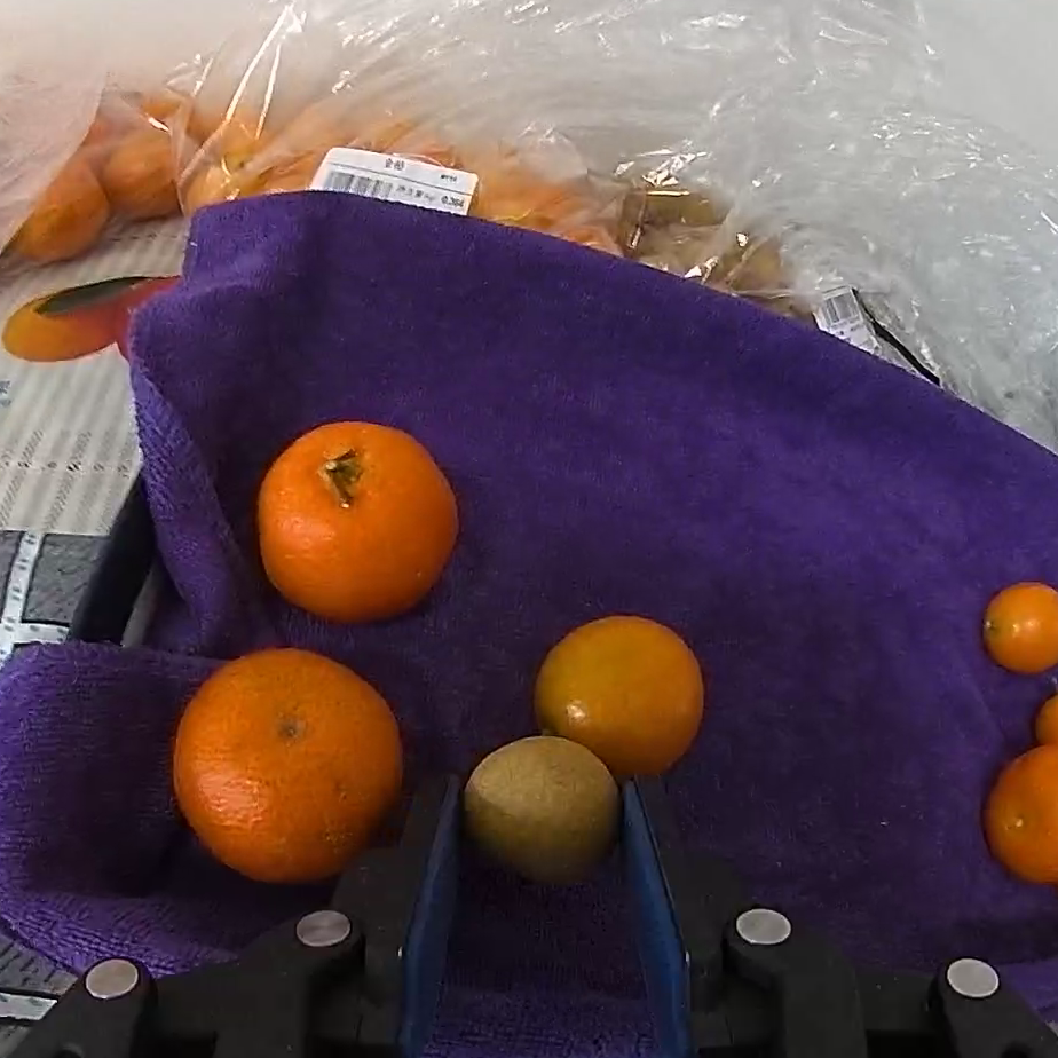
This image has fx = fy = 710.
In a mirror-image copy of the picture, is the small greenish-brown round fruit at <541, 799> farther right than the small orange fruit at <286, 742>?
no
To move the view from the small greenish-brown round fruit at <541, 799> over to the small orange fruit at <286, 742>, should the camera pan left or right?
left
